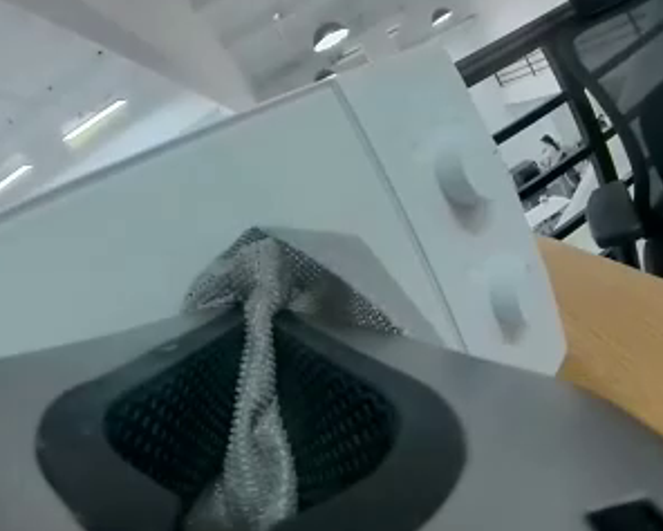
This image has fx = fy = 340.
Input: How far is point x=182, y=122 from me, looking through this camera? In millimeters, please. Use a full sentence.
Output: Measured from the camera, point x=182, y=122 is 4774 mm away.
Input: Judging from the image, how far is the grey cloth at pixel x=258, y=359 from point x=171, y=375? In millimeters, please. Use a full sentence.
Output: As the crow flies, the grey cloth at pixel x=258, y=359 to point x=171, y=375 is 35 mm.
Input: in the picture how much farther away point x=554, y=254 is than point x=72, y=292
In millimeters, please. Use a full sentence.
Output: Measured from the camera, point x=554, y=254 sits behind point x=72, y=292 by 291 mm.
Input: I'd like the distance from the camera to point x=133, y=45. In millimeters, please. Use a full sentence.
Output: The depth at point x=133, y=45 is 1624 mm.
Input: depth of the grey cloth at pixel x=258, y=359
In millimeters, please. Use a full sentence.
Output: From where the picture was taken, the grey cloth at pixel x=258, y=359 is about 111 mm away.
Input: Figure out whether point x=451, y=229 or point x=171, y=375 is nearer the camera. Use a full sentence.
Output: Between point x=171, y=375 and point x=451, y=229, the lens is nearest to point x=171, y=375.
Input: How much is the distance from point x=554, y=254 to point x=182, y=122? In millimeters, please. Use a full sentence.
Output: The segment joining point x=554, y=254 and point x=182, y=122 has a length of 5604 mm.
